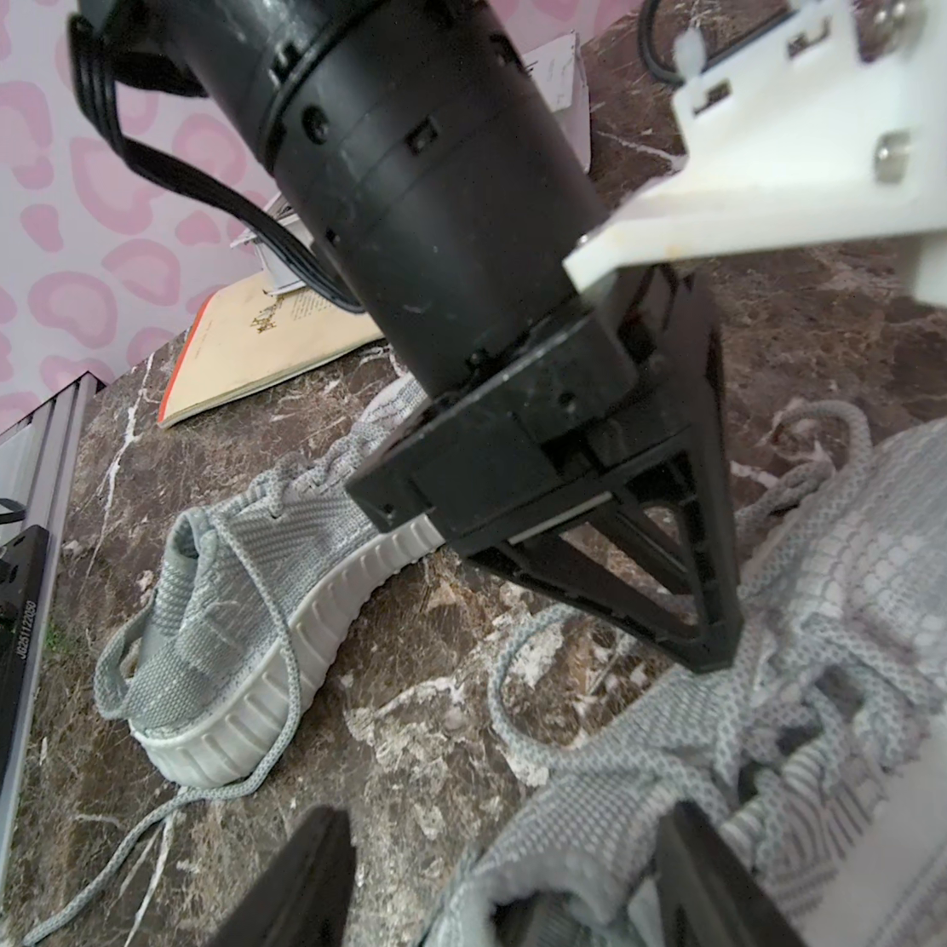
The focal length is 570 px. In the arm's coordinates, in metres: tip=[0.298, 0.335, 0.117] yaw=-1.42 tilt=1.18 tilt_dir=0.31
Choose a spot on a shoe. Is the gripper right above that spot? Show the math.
Shoe: pixel (275, 562)
Spot straight below the gripper: (555, 876)
Error right in the image ≈ -0.117 m
Error up in the image ≈ 0.112 m
Image right, in the arm's axes = (cos(yaw), sin(yaw)) = (cos(-1.42), sin(-1.42)) = (0.150, -0.989)
Image up, in the arm's axes = (-sin(yaw), cos(yaw)) = (0.989, 0.150)
Move = error right · image right + error up · image up = -0.117 · (0.150, -0.989) + 0.112 · (0.989, 0.150) = (0.093, 0.133) m
Goal = tip + move = (0.298, 0.335) + (0.093, 0.133) = (0.391, 0.468) m
Distance to move = √(0.093² + 0.133²) = 0.162 m
Lined up (within 0.02 m)? 0.162 ≥ 0.02, so no
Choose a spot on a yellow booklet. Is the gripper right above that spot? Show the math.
Yellow booklet: pixel (258, 338)
Spot straight below the gripper: (555, 876)
Error right in the image ≈ -0.235 m
Error up in the image ≈ 0.362 m
Image right, in the arm's axes = (cos(yaw), sin(yaw)) = (cos(-1.42), sin(-1.42)) = (0.150, -0.989)
Image up, in the arm's axes = (-sin(yaw), cos(yaw)) = (0.989, 0.150)
Move = error right · image right + error up · image up = -0.235 · (0.150, -0.989) + 0.362 · (0.989, 0.150) = (0.323, 0.287) m
Goal = tip + move = (0.298, 0.335) + (0.323, 0.287) = (0.621, 0.622) m
Distance to move = √(0.323² + 0.287²) = 0.432 m
Lined up (within 0.02 m)? 0.432 ≥ 0.02, so no
